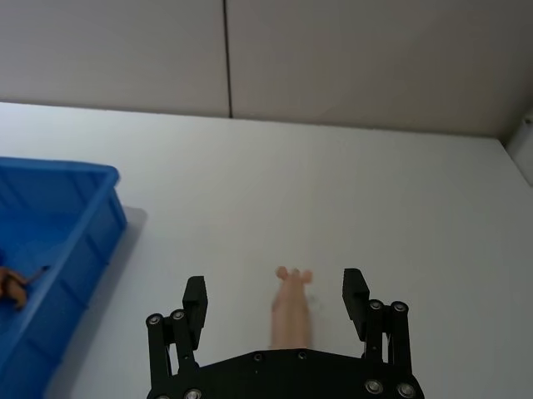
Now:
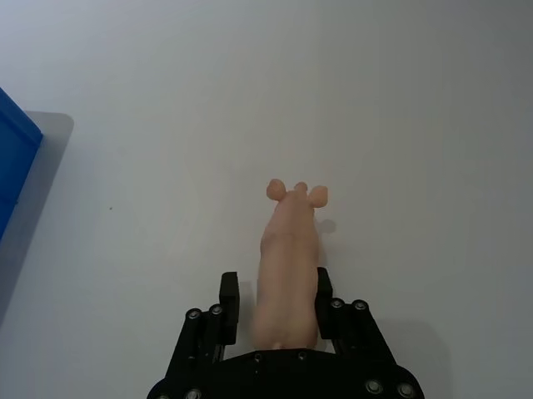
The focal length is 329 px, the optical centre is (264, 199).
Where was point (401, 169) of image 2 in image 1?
[364, 265]
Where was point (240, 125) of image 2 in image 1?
[259, 228]
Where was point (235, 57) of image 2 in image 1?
[258, 182]
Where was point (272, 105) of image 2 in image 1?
[281, 216]
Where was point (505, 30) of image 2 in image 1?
[437, 179]
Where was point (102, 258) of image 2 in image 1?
[162, 307]
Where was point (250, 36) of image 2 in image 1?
[268, 169]
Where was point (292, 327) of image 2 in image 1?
[288, 343]
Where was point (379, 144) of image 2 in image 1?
[350, 247]
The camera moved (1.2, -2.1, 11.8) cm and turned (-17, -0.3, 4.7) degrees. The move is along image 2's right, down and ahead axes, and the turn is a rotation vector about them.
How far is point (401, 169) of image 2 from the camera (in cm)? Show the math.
Same point in image 1: (364, 265)
Lens distortion: small
With the camera's turn undone = (364, 265) rotated by (17, 0.3, -4.7) degrees = (366, 158)
Disparity in x = 366 − 401 = -35 px
Pixels from centre = 366 − 264 = 102 px
Depth = (focal length × move right − pixels from centre × move ahead) ÷ disparity = (329 × 1.2 − 102 × 11.8) ÷ (-35) = (394.8 − 1203.6) ÷ (-35) = -808.8 ÷ (-35) = 23.1 cm
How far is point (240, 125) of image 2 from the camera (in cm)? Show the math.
Same point in image 1: (259, 228)
Lens distortion: small
With the camera's turn undone = (259, 228) rotated by (17, 0.3, -4.7) degrees = (259, 130)
Disparity in x = 259 − 240 = 19 px
Pixels from centre = 259 − 264 = -5 px
Depth = (focal length × move right − pixels from centre × move ahead) ÷ disparity = (329 × 1.2 − (-5) × 11.8) ÷ 19 = (394.8 − (-59)) ÷ 19 = 453.8 ÷ 19 = 23.9 cm
